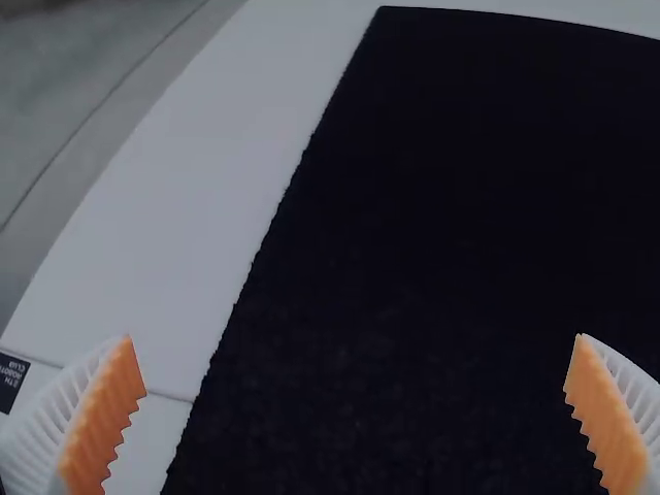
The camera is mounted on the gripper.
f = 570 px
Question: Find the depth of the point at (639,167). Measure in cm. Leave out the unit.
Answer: 41.0

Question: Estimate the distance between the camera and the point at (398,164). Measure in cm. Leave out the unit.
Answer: 42.9

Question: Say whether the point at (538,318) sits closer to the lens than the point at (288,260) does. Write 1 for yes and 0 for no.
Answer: 1

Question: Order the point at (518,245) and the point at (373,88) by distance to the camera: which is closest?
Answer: point at (518,245)

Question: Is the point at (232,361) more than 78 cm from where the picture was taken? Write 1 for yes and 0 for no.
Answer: 0

